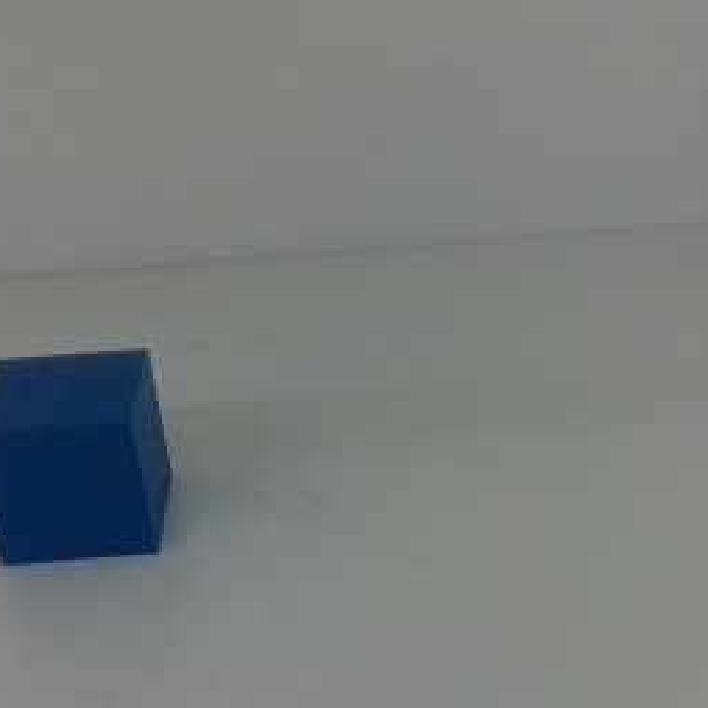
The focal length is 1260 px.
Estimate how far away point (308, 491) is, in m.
0.443
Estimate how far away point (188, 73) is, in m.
0.580
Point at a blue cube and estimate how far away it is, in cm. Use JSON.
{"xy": [65, 455], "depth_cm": 39.1}
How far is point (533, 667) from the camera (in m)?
0.356
